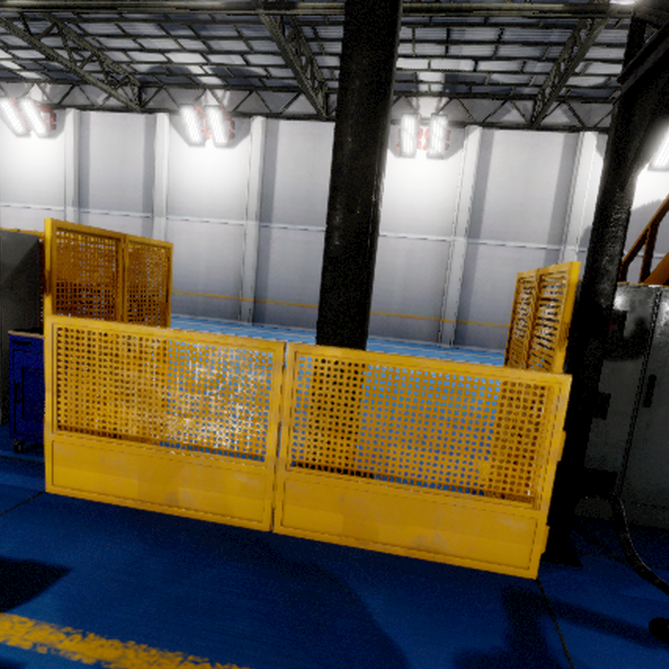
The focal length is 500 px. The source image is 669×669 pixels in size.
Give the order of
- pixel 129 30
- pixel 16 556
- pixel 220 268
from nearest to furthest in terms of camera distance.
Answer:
pixel 16 556, pixel 129 30, pixel 220 268

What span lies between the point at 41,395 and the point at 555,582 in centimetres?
477

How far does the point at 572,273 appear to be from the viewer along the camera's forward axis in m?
3.35

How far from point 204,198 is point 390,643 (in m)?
20.2

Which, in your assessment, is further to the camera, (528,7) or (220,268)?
(220,268)

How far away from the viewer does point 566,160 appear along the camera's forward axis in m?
18.3

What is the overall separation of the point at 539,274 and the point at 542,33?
13213 millimetres

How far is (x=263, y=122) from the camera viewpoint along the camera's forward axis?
19.9 metres

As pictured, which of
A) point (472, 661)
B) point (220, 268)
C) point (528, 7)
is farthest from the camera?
point (220, 268)

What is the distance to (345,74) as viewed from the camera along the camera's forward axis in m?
4.40

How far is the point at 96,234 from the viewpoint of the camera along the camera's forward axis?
4.54m

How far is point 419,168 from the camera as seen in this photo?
757 inches

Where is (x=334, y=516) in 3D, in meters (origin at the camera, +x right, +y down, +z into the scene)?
(0.00, 1.40, 3.75)

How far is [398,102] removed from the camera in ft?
63.1

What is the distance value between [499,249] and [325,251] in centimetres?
1582

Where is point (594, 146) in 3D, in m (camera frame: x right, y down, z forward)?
(9.03, -6.45, 17.96)

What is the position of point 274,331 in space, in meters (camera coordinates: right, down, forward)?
(-2.28, -0.06, 19.26)

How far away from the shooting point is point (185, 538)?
3617 millimetres

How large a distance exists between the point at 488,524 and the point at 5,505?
12.2 feet

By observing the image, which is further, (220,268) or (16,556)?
(220,268)

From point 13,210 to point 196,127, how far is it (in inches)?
368

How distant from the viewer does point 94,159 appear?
21.4 meters

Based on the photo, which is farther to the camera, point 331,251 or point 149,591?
point 331,251
